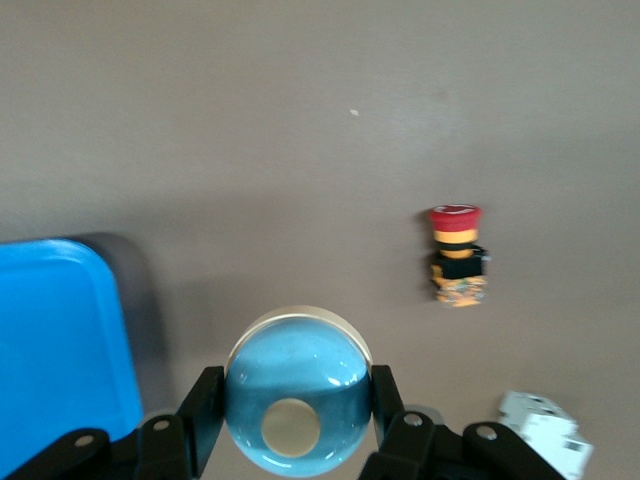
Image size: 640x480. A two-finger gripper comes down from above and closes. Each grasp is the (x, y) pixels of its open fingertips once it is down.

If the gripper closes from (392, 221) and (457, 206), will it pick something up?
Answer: No

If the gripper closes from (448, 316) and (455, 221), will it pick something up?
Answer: No

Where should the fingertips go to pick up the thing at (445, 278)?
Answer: [[417, 258], [489, 246]]

